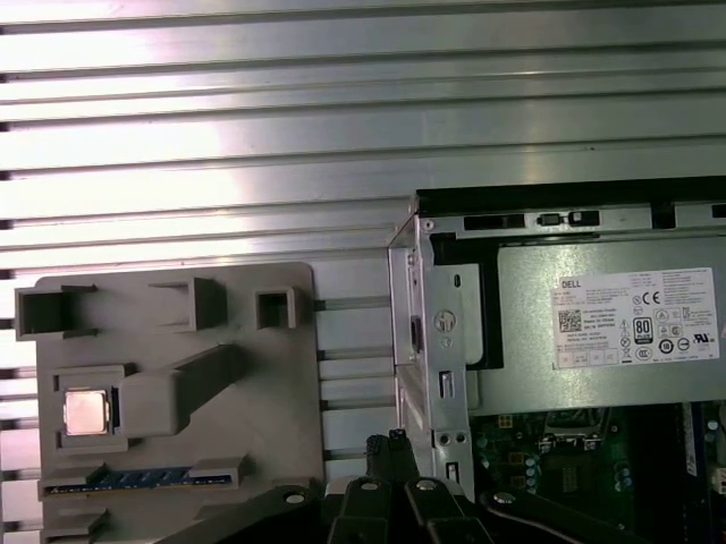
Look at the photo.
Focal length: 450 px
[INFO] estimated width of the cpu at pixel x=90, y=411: 33 mm
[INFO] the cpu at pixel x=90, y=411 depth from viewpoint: 335 mm
